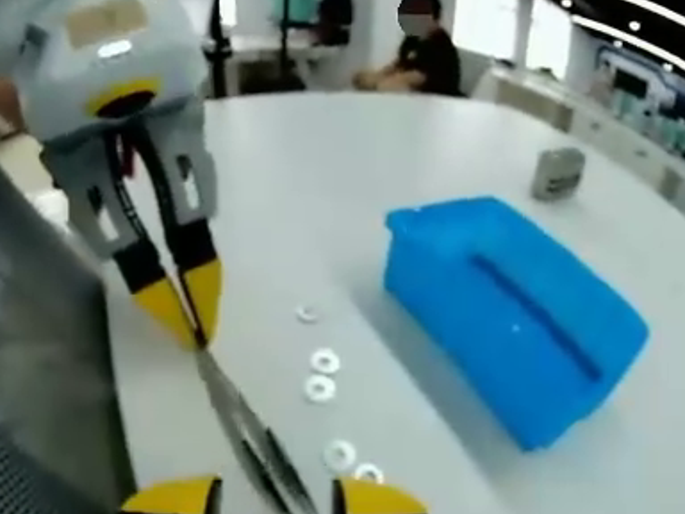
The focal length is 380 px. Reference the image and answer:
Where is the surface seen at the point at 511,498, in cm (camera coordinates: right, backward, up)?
(9.2, -14.8, -11.6)

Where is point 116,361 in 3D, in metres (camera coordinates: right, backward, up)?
(-0.126, -0.179, -0.058)

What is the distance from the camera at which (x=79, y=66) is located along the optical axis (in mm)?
78

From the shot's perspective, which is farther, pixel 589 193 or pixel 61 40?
pixel 589 193

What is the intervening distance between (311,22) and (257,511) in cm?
187.5

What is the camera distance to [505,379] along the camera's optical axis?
0.585 ft

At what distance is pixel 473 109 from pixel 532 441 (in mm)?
905

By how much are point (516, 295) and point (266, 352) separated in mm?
197

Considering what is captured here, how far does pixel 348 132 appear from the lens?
0.55 metres

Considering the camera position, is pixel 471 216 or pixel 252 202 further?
pixel 252 202

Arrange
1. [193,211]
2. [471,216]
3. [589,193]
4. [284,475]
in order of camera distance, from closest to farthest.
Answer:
1. [284,475]
2. [193,211]
3. [471,216]
4. [589,193]

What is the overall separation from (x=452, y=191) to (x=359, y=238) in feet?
0.56

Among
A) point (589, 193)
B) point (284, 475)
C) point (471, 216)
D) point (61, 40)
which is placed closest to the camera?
point (61, 40)

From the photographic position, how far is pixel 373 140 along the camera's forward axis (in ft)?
1.75

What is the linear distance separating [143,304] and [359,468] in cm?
13.2

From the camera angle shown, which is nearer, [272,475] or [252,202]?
[272,475]

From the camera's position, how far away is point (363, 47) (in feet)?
12.80

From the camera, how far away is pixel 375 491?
0.09 metres

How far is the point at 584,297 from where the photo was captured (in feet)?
0.76

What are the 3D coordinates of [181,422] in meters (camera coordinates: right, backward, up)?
(-0.077, -0.159, -0.081)

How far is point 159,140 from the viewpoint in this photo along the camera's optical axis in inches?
6.17

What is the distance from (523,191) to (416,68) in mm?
1758

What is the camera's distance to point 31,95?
75mm
